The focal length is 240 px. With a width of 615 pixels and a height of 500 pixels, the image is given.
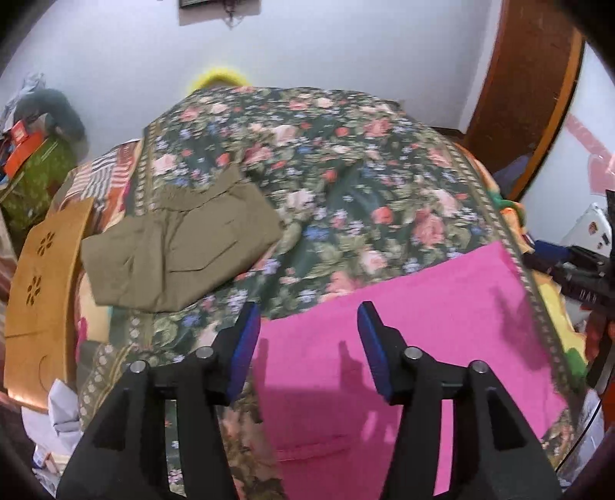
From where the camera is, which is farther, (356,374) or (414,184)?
(414,184)

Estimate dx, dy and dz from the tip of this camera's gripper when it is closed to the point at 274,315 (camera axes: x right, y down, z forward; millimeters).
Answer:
(-32, 29, 84)

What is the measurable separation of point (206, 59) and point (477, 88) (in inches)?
86.22

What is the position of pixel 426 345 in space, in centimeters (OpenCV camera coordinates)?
(11.0, 9.2, 18.9)

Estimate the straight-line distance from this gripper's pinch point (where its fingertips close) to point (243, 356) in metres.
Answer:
0.054

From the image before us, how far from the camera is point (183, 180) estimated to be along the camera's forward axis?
392mm

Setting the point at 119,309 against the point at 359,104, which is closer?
the point at 119,309

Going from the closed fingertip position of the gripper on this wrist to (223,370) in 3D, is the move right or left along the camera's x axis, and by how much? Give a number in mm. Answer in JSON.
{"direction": "left", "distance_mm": 29}

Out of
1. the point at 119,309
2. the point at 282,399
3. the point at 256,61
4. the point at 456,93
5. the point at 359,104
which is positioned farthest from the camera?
the point at 456,93

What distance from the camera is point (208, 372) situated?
2.63 inches

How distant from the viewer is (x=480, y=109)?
143.7 cm

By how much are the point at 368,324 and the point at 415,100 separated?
78.55 inches

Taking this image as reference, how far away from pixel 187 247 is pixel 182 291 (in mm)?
67

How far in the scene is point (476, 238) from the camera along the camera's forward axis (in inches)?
11.36

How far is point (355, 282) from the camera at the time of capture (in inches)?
8.77

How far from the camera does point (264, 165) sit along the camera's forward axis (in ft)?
1.253

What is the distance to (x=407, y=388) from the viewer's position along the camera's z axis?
0.203 feet

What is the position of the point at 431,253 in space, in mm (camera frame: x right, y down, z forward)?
(158, 7, 276)

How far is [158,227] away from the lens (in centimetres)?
32.3

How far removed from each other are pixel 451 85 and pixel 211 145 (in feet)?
6.778

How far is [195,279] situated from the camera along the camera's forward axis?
0.958ft

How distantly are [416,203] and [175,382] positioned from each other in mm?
317

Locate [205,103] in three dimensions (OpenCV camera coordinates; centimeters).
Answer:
(-24.7, -34.4, 44.9)

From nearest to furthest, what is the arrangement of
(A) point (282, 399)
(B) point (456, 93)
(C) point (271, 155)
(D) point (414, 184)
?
(A) point (282, 399), (D) point (414, 184), (C) point (271, 155), (B) point (456, 93)

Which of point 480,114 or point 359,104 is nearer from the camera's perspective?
point 359,104

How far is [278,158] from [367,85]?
1333 mm

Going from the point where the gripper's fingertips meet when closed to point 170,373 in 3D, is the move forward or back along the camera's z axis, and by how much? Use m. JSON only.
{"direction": "back", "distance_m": 0.065}
